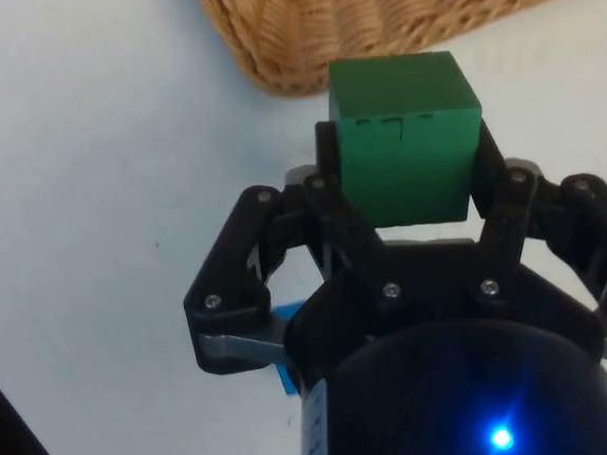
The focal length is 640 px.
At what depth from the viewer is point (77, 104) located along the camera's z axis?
0.414 meters

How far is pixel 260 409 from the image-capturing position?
1.910 ft

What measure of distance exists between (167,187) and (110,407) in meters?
0.231

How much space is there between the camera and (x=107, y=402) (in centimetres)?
56.2

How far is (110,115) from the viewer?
0.419m

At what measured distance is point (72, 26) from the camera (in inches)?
15.26

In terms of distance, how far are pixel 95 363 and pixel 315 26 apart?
0.333m

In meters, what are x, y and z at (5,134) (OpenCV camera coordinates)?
(-0.193, -0.060, 0.422)

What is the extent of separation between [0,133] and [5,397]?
0.249 metres

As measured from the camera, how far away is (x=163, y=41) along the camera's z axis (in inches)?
15.57

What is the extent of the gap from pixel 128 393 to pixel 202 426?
3.02 inches

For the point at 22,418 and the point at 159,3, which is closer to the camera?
the point at 159,3

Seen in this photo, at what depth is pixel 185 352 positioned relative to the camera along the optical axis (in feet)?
1.761

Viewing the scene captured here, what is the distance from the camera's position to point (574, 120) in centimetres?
44.6

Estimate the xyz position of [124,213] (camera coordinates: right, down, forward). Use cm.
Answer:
(-12.7, -1.0, 46.0)

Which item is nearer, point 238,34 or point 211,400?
point 238,34

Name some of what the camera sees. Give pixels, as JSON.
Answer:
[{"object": "green block", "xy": [406, 133]}]

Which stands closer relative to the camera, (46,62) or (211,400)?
(46,62)
